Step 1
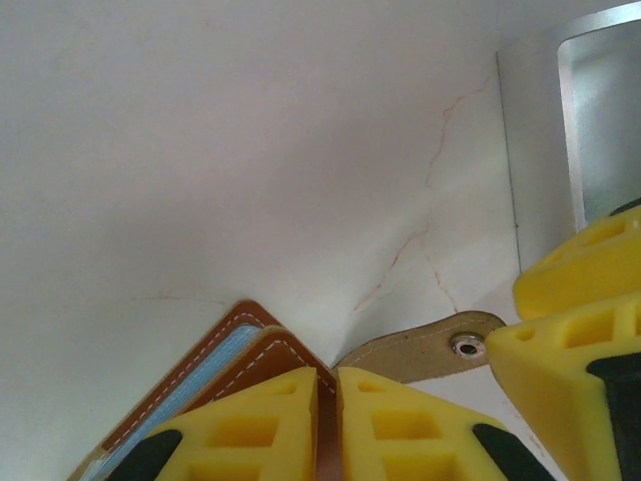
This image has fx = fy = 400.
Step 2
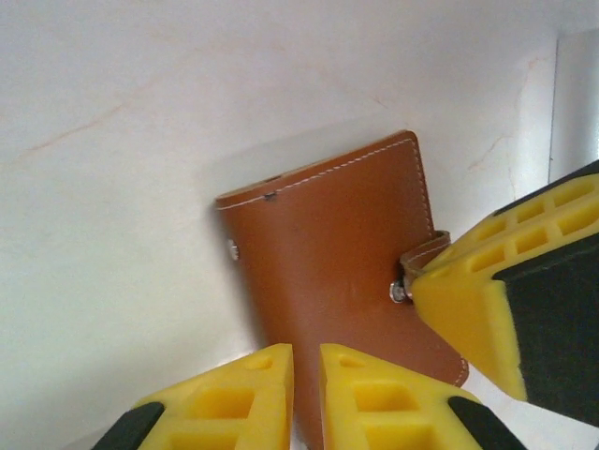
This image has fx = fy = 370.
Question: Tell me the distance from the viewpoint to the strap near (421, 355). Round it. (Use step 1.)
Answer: About 12 cm

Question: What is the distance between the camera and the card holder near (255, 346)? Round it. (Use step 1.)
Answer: About 9 cm

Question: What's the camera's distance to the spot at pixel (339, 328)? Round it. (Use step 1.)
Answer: About 14 cm

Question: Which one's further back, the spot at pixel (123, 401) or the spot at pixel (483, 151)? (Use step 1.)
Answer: The spot at pixel (483, 151)

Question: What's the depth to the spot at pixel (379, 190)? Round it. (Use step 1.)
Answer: About 14 cm

